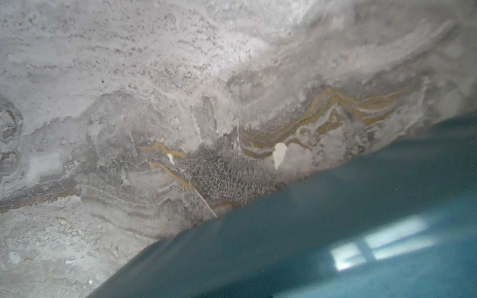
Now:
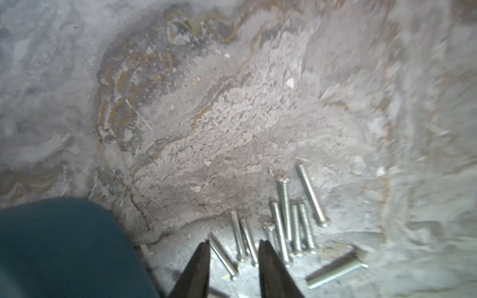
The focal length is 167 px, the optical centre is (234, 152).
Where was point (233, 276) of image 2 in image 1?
out of view
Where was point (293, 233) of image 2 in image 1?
out of view
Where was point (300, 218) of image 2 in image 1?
out of view
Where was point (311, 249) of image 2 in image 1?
out of view
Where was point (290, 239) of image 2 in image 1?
out of view
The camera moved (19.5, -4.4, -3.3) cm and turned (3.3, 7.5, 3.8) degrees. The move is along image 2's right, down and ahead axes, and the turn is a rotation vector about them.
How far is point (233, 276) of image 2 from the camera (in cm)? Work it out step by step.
Same point in image 1: out of view, so can't triangulate
Depth ≈ 11.9 cm
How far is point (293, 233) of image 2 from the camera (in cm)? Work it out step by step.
Same point in image 1: out of view, so can't triangulate
Depth ≈ 11.5 cm
